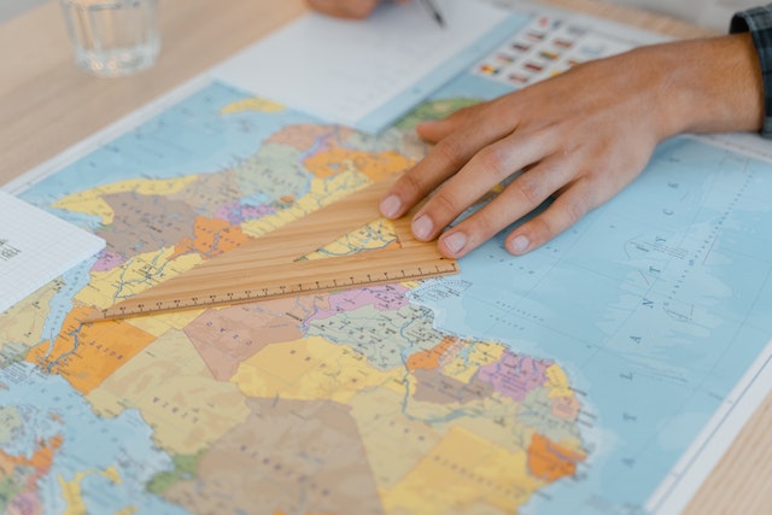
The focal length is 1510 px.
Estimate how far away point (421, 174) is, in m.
0.875
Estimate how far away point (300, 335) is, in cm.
78.1
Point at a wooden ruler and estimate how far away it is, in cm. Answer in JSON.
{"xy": [296, 275], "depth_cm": 82.0}
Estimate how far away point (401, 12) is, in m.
1.068
